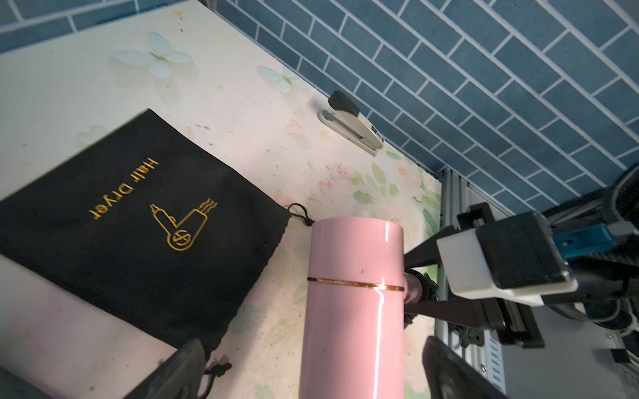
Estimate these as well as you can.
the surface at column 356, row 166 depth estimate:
0.47m
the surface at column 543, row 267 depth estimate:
0.10m
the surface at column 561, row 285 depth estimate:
0.10m
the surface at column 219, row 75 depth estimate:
0.42m
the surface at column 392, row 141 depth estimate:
0.63m
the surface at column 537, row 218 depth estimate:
0.11m
